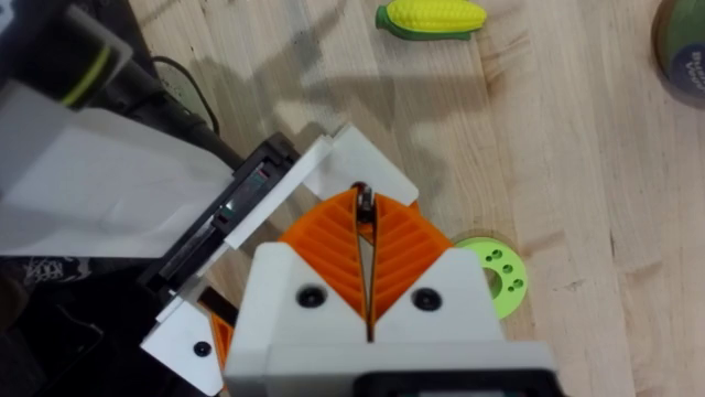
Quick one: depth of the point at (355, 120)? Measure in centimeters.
37.5
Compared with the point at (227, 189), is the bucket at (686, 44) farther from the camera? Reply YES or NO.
YES.
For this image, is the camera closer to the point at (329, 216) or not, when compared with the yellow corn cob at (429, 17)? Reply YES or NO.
YES.
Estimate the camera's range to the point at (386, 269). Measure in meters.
0.133
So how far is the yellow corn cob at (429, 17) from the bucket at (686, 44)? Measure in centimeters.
20.7
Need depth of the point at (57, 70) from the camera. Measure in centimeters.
11.2
